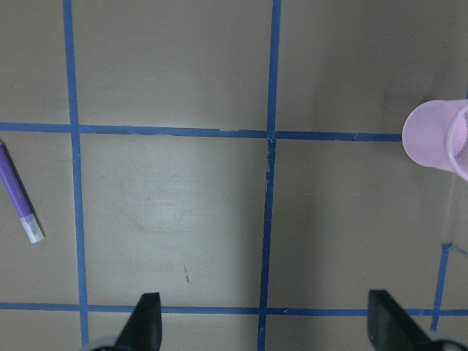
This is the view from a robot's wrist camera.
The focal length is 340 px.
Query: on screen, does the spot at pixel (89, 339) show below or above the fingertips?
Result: below
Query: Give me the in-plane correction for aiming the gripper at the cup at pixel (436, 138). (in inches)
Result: right 7.6, up 3.0
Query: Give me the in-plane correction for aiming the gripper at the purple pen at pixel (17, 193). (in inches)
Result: left 11.2, up 0.3
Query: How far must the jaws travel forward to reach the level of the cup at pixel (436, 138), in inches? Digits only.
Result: 7.8
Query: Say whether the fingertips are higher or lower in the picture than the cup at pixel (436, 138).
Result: lower
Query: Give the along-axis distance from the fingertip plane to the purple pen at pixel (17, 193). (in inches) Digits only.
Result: 10.2
